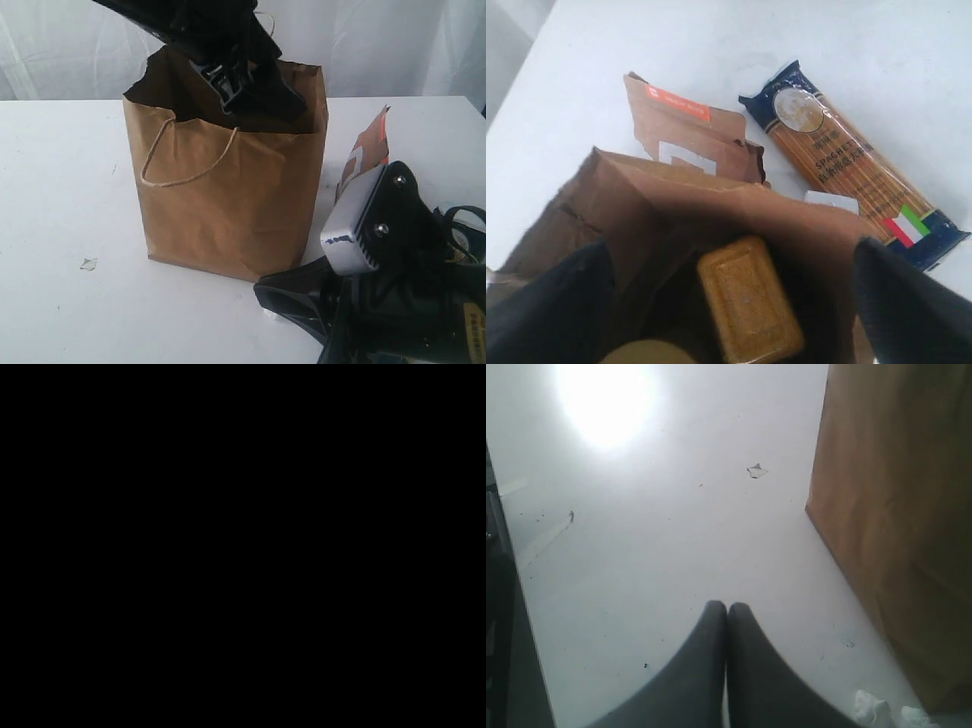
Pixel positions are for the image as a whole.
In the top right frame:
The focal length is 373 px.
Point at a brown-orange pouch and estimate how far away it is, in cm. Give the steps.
Location: (692, 140)
Edge pixels: (631, 112), (761, 161)
Apparent size = sqrt((761 - 631)^2 + (161 - 112)^2) = 139 px
Real size ≈ 13.4 cm
Distance = focal length * real size / apparent size = 373 * 13.4 / 139 = 36.0 cm
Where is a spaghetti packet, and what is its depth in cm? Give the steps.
Location: (850, 162)
Edge pixels: (766, 84), (940, 259)
Apparent size = sqrt((940 - 766)^2 + (259 - 84)^2) = 247 px
Real size ≈ 27.8 cm
Distance = focal length * real size / apparent size = 373 * 27.8 / 247 = 42.0 cm
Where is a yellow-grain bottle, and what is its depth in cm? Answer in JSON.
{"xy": [748, 300], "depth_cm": 25.1}
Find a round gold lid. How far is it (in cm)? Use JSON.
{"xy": [646, 353], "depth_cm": 24.2}
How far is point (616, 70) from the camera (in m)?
0.57
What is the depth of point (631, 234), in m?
0.29
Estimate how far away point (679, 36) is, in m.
0.59
